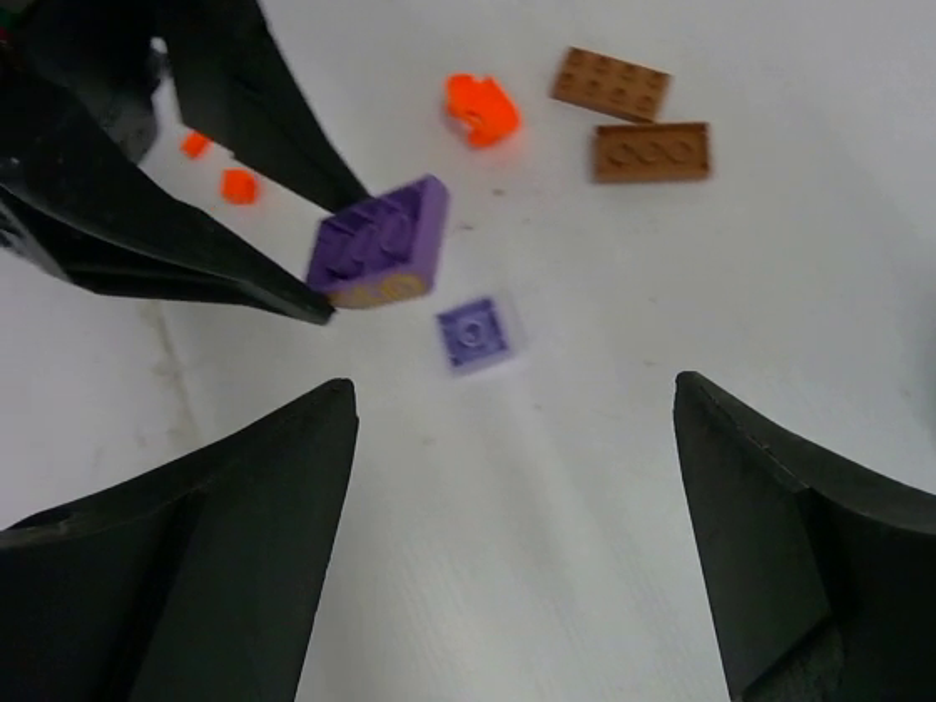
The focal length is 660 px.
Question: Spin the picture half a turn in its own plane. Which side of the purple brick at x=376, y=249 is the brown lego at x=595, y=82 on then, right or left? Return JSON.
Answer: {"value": "left"}

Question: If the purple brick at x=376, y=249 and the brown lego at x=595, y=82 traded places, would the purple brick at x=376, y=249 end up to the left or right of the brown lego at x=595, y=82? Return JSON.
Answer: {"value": "right"}

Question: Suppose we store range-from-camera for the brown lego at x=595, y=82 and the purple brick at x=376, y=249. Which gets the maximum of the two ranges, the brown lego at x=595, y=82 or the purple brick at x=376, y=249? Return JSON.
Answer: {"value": "the brown lego"}

